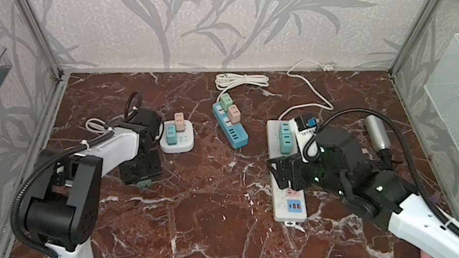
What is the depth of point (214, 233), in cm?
89.1
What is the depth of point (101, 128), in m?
1.072
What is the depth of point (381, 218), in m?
0.550
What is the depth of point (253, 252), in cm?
86.2
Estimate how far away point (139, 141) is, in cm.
72.7
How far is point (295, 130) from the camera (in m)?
0.717
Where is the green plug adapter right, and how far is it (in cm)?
(226, 101), 107.0 cm
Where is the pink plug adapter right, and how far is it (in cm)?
(234, 113), 103.8 cm
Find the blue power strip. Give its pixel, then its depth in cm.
(234, 134), 104.8 cm
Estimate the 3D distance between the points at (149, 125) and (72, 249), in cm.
35.5
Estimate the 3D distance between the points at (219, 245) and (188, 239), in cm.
7.8
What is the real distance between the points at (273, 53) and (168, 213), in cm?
65.5
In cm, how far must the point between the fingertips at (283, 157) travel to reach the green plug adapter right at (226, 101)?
31.7
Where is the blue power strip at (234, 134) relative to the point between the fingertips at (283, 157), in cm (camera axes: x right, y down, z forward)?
-9.3, -3.2, 24.3
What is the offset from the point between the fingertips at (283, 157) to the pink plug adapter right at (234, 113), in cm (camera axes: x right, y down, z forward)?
-9.5, -9.4, 23.3
